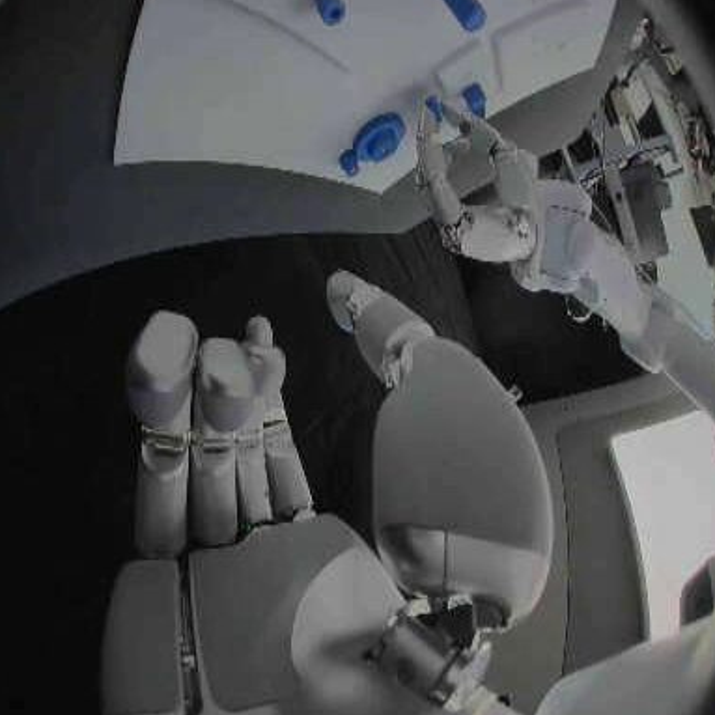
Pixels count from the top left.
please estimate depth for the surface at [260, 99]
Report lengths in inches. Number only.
5.5
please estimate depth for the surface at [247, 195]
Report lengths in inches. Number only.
9.8
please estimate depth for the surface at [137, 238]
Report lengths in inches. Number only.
7.2
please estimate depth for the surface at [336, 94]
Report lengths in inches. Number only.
6.7
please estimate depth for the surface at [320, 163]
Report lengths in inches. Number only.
10.2
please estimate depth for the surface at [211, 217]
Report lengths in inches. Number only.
9.6
